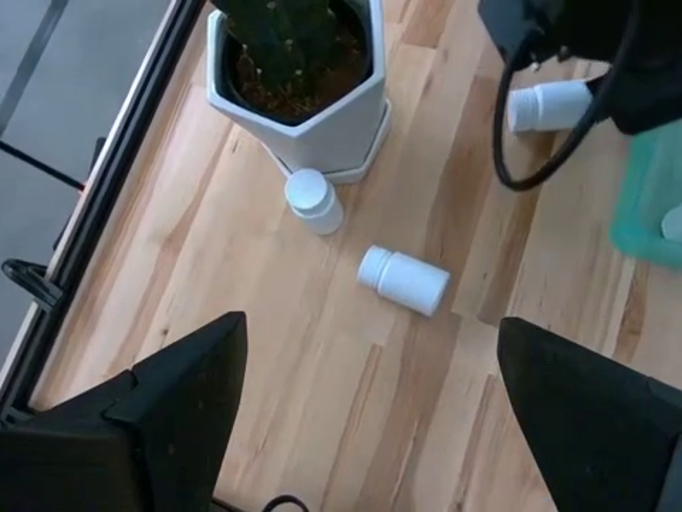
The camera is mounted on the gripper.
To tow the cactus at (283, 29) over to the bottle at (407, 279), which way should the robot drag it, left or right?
right
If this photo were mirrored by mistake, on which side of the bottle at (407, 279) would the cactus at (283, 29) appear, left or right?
right
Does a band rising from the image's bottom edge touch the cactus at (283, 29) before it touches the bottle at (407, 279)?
no
